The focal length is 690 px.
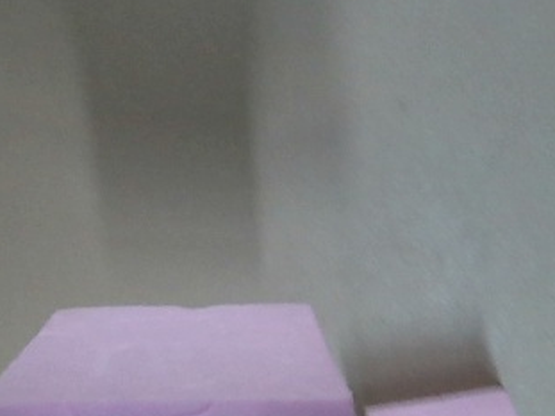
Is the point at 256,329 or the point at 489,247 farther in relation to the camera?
the point at 489,247

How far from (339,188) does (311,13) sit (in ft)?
0.236

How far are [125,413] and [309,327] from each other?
0.171 ft

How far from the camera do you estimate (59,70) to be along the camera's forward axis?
0.934 ft

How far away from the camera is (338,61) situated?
0.910ft

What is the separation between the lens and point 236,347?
0.441 ft

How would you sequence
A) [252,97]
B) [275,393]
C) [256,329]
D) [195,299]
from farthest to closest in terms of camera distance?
[195,299]
[252,97]
[256,329]
[275,393]

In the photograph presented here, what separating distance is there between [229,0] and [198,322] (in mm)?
166

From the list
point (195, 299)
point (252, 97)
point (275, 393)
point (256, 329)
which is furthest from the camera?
point (195, 299)

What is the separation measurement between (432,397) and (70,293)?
0.540 feet

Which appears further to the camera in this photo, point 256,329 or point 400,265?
point 400,265

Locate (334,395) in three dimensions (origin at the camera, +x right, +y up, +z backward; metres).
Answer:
(0.009, -0.030, -0.113)

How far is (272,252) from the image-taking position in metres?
0.296

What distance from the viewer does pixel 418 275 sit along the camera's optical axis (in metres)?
0.294

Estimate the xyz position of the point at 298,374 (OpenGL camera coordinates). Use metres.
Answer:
(0.003, -0.029, -0.121)

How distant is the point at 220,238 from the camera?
0.972 feet

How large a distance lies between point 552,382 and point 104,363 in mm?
233

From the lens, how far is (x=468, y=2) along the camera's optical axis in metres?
0.270

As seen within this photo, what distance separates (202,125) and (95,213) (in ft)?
0.202

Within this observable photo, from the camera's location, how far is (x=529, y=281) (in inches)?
11.49

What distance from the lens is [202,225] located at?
296 millimetres

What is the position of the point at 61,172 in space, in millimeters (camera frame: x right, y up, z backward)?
(-94, 16, -294)
